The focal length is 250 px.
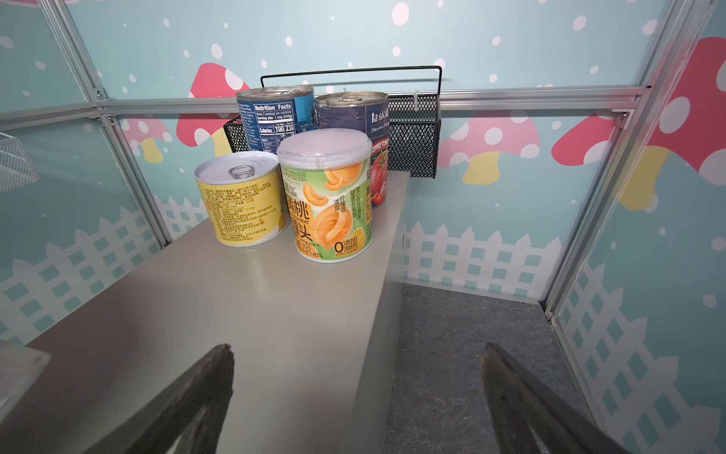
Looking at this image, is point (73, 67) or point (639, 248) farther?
point (73, 67)

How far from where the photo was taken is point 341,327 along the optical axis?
0.534 feet

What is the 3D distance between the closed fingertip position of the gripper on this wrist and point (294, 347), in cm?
7.2

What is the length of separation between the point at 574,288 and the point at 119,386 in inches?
29.32

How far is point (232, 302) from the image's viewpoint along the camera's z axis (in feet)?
0.598

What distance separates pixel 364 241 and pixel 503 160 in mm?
435

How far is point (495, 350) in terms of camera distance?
8.7 cm

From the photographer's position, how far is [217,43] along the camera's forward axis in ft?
1.859

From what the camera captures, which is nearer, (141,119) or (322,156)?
(322,156)

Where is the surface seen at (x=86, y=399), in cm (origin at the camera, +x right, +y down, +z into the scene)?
(-14.0, 8.9, 13.1)

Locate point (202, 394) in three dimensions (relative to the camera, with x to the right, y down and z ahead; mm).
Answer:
(-47, 51, 78)

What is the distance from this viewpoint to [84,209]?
695 millimetres

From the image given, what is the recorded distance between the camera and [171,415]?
0.065 metres

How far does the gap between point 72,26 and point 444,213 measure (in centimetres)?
100.6

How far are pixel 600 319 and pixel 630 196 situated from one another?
219mm

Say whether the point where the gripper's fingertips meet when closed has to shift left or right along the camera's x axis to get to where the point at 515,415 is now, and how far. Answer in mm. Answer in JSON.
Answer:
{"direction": "right", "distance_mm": 50}

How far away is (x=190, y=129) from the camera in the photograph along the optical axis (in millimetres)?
686

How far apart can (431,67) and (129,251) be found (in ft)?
3.286

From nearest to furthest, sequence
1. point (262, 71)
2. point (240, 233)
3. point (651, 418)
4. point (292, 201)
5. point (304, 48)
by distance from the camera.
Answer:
point (292, 201), point (240, 233), point (651, 418), point (304, 48), point (262, 71)

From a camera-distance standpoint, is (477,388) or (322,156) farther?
(477,388)

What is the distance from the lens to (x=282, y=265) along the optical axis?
216 mm

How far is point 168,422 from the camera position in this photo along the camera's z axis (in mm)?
64

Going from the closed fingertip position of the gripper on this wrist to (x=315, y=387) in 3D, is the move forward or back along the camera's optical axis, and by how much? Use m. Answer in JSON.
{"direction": "forward", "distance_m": 0.039}

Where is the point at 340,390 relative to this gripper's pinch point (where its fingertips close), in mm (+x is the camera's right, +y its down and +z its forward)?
(-7, 34, 37)

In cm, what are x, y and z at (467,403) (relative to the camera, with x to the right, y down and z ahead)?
(19.1, 30.1, 43.8)

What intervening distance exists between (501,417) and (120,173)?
104.4 centimetres

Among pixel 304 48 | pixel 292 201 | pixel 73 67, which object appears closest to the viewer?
pixel 292 201
